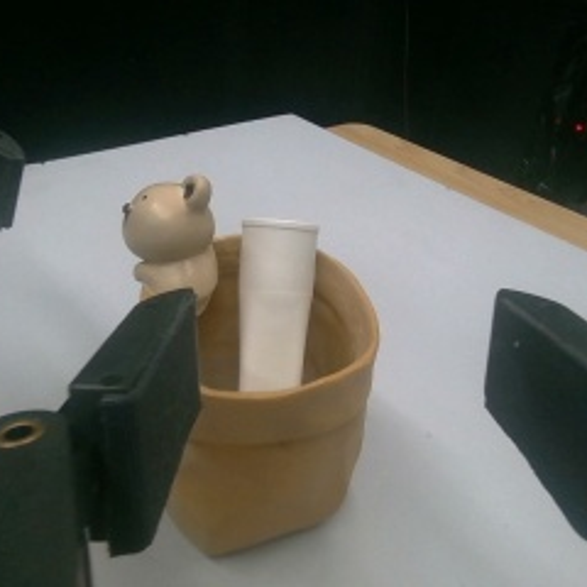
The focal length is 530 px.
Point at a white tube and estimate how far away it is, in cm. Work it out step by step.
Pixel: (277, 304)
Endpoints: (240, 304), (309, 304)
Apparent size = 309 - 240 = 69 px
Actual size: about 2.1 cm
Depth = focal length * actual size / apparent size = 530 * 2.1 / 69 = 16.1 cm
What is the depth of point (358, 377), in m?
0.137
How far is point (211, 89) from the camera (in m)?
1.143
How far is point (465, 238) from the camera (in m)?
0.358
